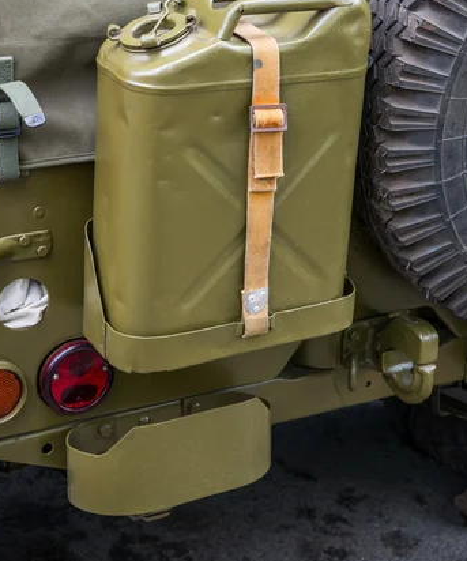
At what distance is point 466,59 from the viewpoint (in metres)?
2.27

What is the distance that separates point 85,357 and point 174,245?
0.42m

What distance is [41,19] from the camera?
7.07ft

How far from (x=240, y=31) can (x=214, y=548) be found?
5.50 feet

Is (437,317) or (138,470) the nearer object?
(138,470)

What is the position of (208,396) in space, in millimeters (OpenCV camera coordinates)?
(-56, 265, 2613)

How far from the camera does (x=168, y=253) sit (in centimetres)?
214

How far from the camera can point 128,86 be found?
6.58 ft

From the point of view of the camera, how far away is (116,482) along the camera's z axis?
243 cm

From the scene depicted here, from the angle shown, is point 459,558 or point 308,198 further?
point 459,558

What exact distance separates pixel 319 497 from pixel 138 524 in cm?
58

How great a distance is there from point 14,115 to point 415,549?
1.83 metres

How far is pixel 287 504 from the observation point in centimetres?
346

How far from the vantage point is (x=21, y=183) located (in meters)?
2.22

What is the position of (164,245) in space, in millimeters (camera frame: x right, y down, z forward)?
(-129, -65, 2132)

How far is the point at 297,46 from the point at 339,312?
0.59 meters

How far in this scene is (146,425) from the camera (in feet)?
8.08

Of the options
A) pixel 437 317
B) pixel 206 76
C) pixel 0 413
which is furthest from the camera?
pixel 437 317

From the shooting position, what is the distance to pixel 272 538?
3.29m

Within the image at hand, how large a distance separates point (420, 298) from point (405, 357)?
0.51 ft

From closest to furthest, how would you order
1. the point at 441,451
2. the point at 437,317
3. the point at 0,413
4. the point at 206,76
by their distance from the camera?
the point at 206,76 → the point at 0,413 → the point at 437,317 → the point at 441,451

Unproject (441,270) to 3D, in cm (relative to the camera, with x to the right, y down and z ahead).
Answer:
(45, -2, 248)

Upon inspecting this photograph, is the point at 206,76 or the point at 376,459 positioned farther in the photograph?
the point at 376,459
